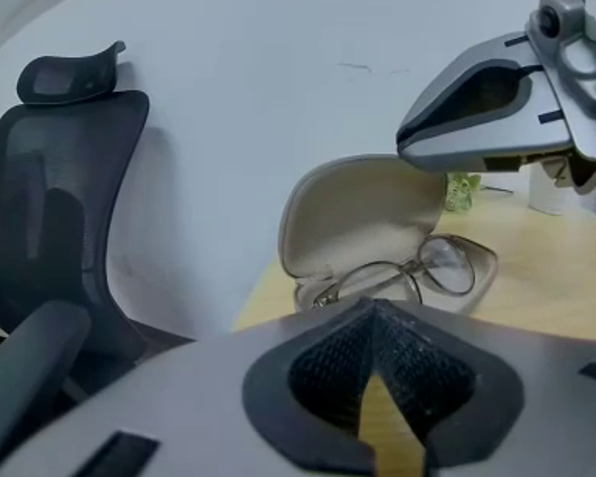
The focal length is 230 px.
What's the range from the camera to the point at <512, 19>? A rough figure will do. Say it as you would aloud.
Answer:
twenty-three centimetres
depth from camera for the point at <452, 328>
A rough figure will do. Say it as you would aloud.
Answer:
seven centimetres
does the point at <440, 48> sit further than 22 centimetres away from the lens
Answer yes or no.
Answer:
yes
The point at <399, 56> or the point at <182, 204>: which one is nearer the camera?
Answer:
the point at <399, 56>
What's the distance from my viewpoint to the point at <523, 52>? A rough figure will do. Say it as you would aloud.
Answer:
six centimetres
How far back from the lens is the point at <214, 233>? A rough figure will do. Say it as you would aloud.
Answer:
sixty-five centimetres
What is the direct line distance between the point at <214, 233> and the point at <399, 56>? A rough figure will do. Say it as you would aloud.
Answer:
sixty-two centimetres
